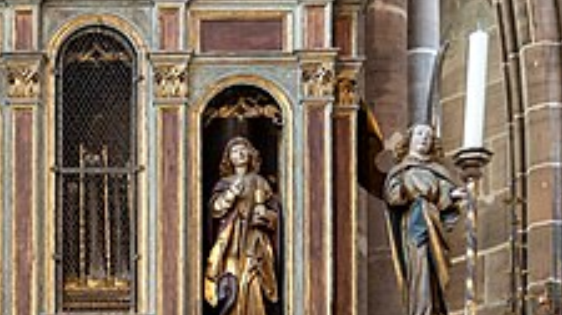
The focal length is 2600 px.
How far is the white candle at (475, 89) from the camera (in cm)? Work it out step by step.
Opposite edges: (479, 29), (473, 149)
Real span ≈ 32.0 cm
Span in the image = √((479 - 473)² + (149 - 29)²) = 120 px
Depth = focal length · real span / span in the image = 2600 · 32.0 / 120 = 693.3 cm
